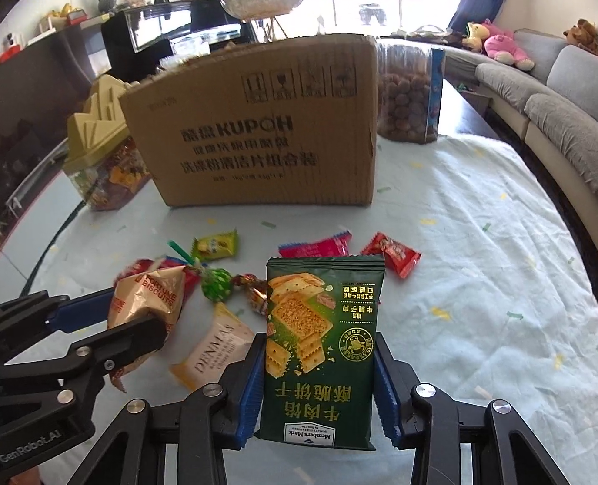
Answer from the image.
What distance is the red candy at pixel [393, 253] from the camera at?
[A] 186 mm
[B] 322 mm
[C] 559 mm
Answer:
[A]
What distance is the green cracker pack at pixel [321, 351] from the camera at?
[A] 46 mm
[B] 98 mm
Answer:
[B]
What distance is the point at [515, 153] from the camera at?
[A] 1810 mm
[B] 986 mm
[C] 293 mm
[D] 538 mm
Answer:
[C]
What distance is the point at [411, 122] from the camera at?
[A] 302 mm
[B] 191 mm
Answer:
[A]
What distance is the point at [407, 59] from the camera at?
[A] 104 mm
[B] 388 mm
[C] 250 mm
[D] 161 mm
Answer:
[C]
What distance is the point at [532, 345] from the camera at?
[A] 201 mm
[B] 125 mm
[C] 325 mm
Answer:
[B]
